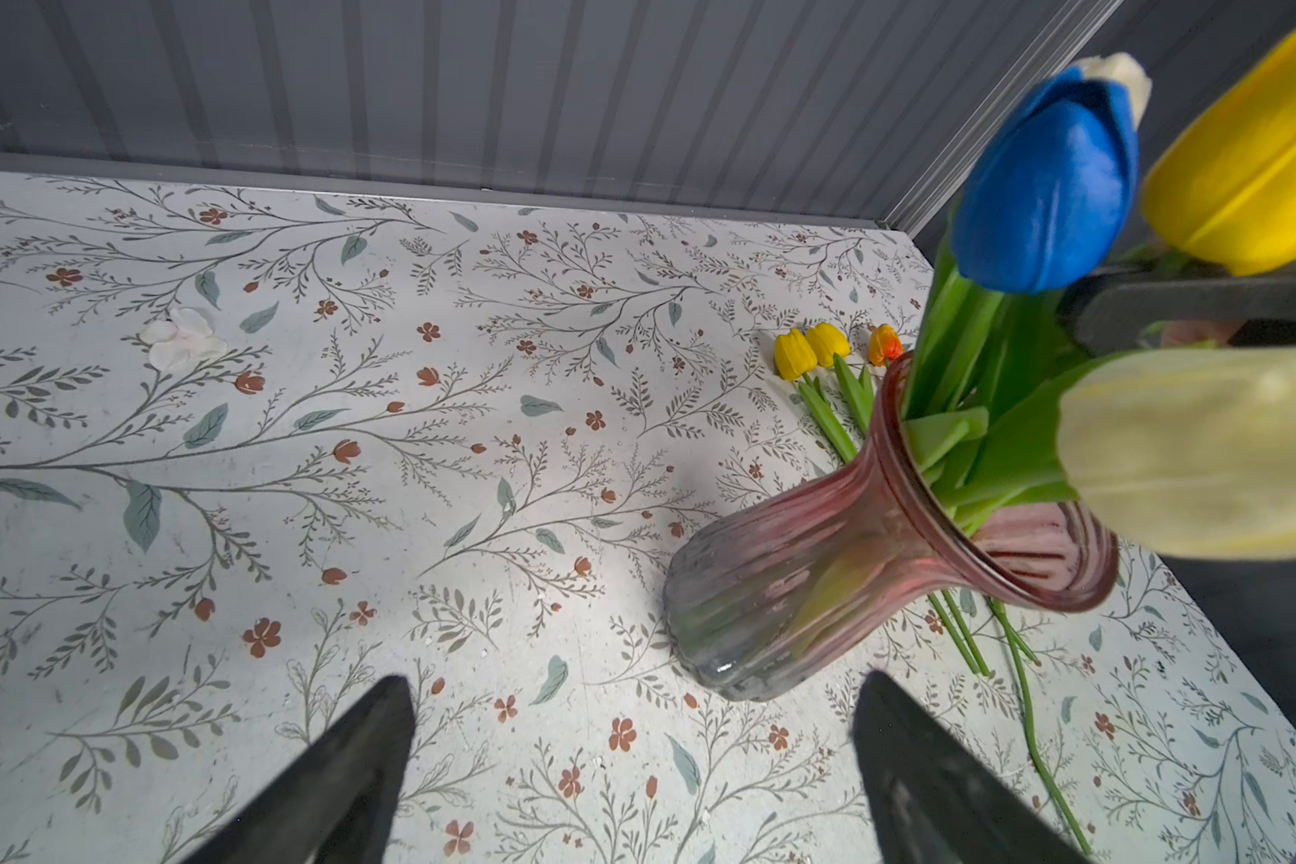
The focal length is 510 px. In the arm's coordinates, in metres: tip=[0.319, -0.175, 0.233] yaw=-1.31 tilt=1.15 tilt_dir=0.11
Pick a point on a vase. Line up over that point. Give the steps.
Vase: pixel (799, 571)
Where the gripper would land: (493, 779)
Offset right in the picture ≈ 0.111 m
Offset up in the picture ≈ 0.068 m
Picture right, in the arm's axes = (cos(yaw), sin(yaw)) = (cos(-1.31), sin(-1.31)) = (0.258, -0.966)
Picture up, in the arm's axes = (-sin(yaw), cos(yaw)) = (0.966, 0.258)
Move = offset right × picture right + offset up × picture up = 0.111 × (0.258, -0.966) + 0.068 × (0.966, 0.258) = (0.094, -0.090) m
Goal = tip + move = (0.319, -0.175) + (0.094, -0.090) = (0.413, -0.265) m
Distance to move = √(0.094² + (-0.090)²) = 0.130 m
Already lined up (within 0.02 m)? 0.130 ≥ 0.02, so no
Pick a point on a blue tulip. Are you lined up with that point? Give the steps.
Blue tulip: pixel (1049, 186)
Where the gripper would land: (493, 779)
Offset right in the picture ≈ 0.071 m
Offset up in the picture ≈ 0.085 m
Picture right, in the arm's axes = (cos(yaw), sin(yaw)) = (cos(-1.31), sin(-1.31)) = (0.258, -0.966)
Picture up, in the arm's axes = (-sin(yaw), cos(yaw)) = (0.966, 0.258)
Move = offset right × picture right + offset up × picture up = 0.071 × (0.258, -0.966) + 0.085 × (0.966, 0.258) = (0.100, -0.047) m
Goal = tip + move = (0.319, -0.175) + (0.100, -0.047) = (0.419, -0.222) m
Distance to move = √(0.100² + (-0.047)²) = 0.110 m
Lined up (within 0.02 m)? 0.110 ≥ 0.02, so no
